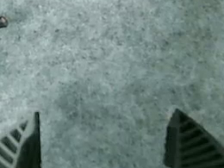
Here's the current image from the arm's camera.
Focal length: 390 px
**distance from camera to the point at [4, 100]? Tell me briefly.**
13.7cm or so.

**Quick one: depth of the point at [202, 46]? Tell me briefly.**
Around 14.8cm.

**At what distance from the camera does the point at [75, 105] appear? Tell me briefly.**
The camera is 14.1cm from the point at [75, 105].

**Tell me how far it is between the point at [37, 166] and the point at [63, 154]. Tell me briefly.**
That's roughly 1.9cm.

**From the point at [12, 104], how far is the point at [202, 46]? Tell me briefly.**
Straight line: 7.3cm.

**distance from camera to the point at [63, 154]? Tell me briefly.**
Roughly 13.9cm.

